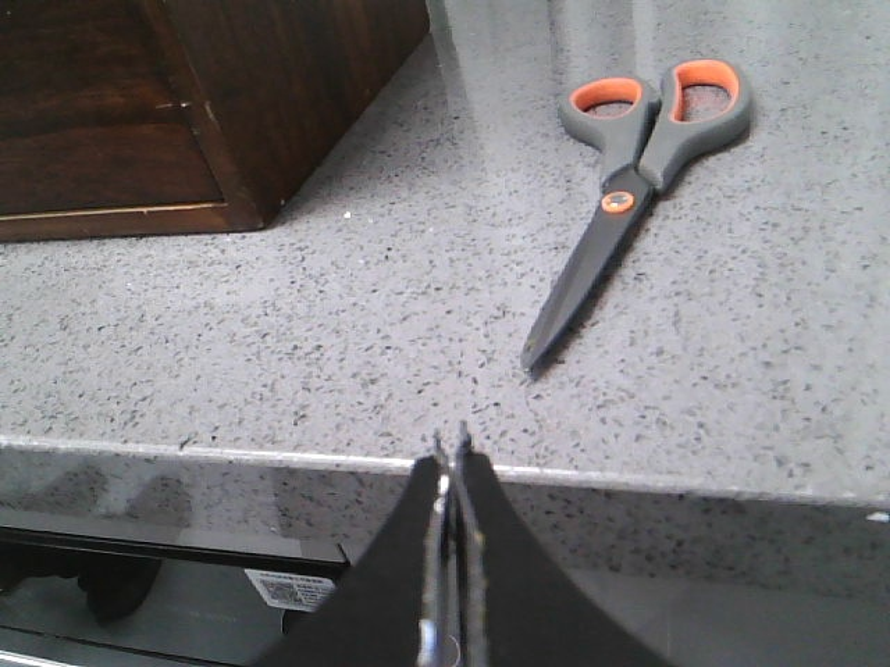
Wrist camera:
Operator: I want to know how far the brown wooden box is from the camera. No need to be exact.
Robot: 27cm
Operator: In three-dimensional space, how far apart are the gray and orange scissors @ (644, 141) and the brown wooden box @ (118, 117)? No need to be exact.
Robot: 21cm
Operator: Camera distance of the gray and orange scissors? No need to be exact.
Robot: 27cm
